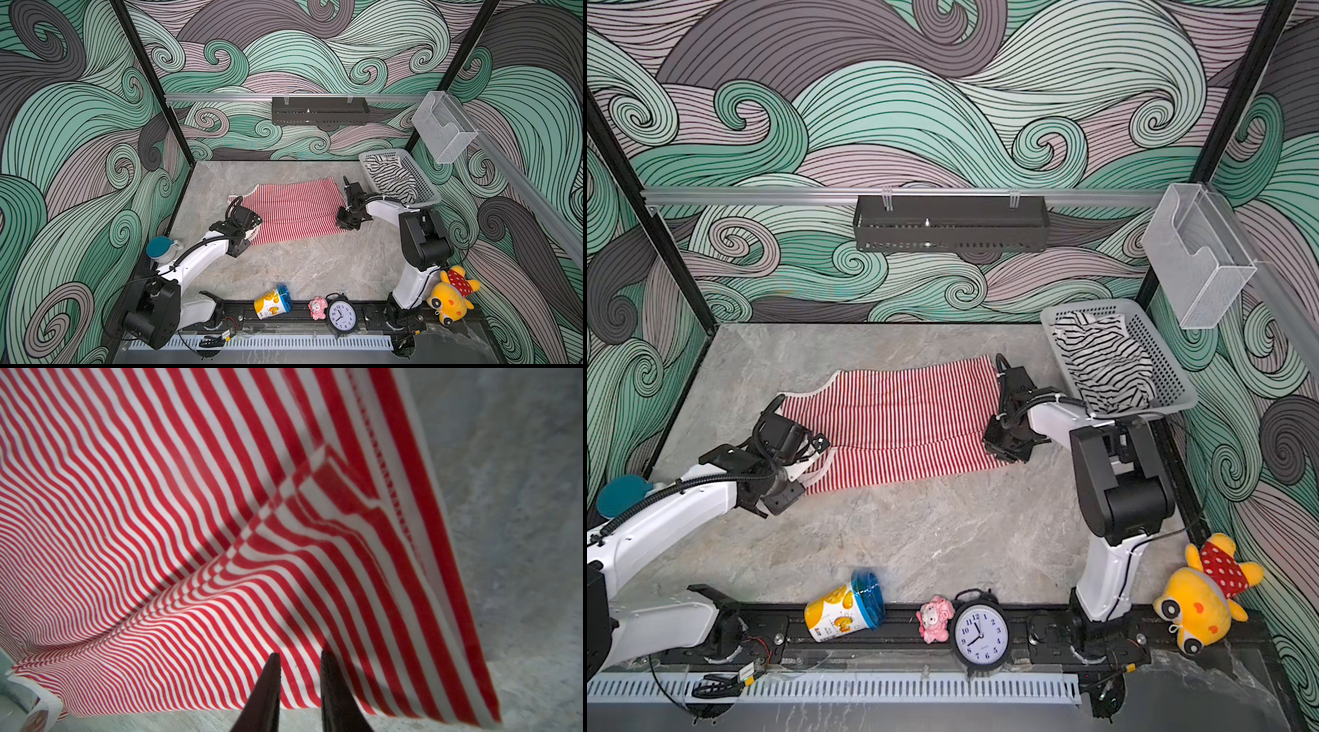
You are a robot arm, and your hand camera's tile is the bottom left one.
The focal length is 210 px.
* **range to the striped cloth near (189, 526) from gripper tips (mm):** 78
